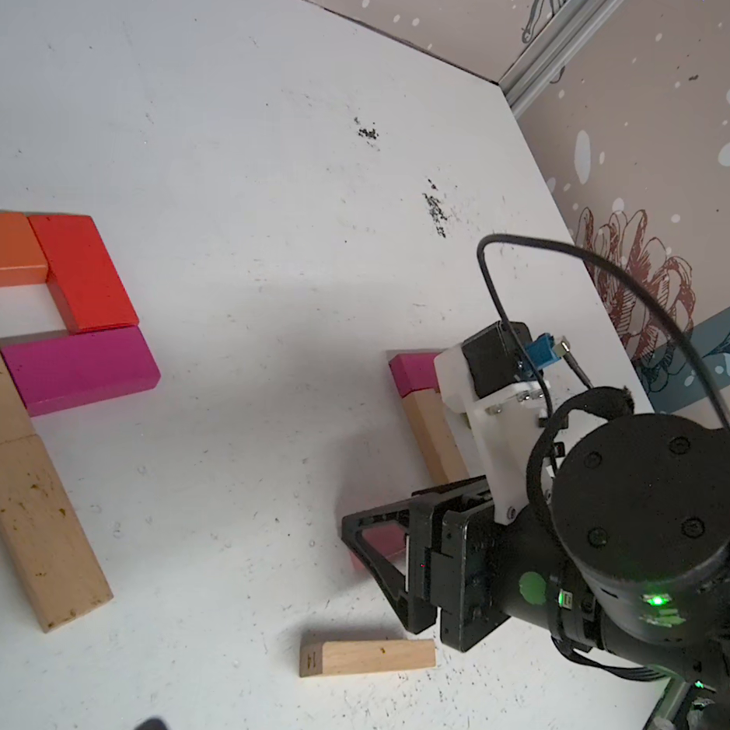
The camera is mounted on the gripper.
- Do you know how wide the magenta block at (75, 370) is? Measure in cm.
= 3.2
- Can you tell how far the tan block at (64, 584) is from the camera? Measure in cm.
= 21.6
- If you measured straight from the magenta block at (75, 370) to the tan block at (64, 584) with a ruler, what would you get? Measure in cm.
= 9.3
